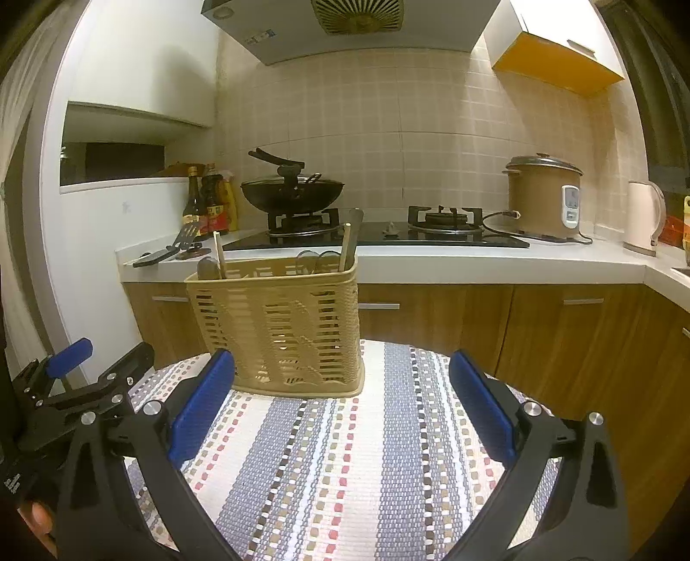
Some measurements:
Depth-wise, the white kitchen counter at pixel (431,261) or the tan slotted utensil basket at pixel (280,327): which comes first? The tan slotted utensil basket
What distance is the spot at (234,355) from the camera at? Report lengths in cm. Around 27.7cm
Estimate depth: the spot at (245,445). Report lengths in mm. Around 212mm
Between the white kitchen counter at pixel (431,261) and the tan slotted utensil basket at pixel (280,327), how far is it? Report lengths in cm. Around 28.4cm
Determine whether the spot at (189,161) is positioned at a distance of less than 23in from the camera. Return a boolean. False
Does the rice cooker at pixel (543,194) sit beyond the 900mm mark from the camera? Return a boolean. False
